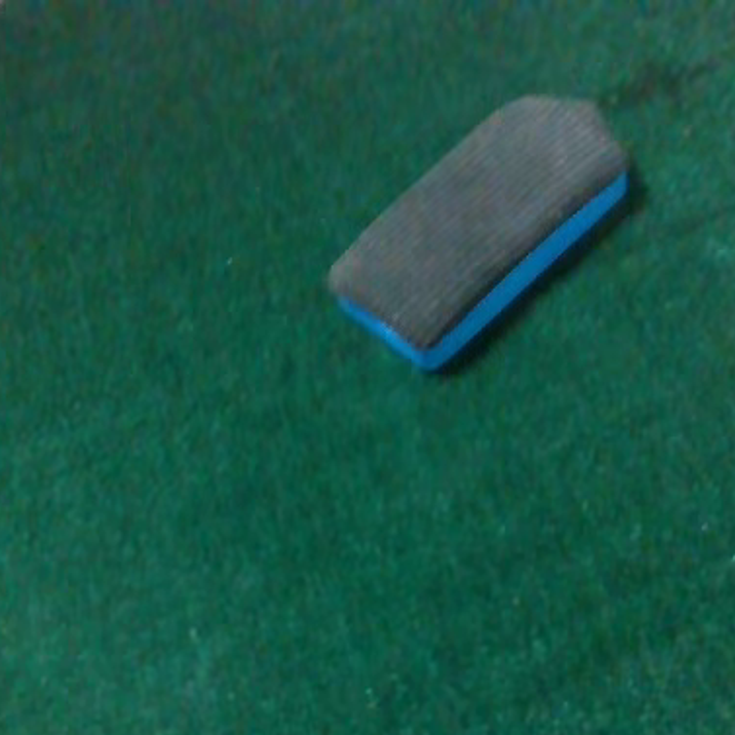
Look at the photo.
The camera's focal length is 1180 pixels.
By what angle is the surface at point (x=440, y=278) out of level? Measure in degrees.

5°

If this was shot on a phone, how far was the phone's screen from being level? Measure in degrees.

36°

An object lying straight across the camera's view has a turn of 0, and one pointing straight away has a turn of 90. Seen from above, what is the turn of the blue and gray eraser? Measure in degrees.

43°

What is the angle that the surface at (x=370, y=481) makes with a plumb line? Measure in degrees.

90°

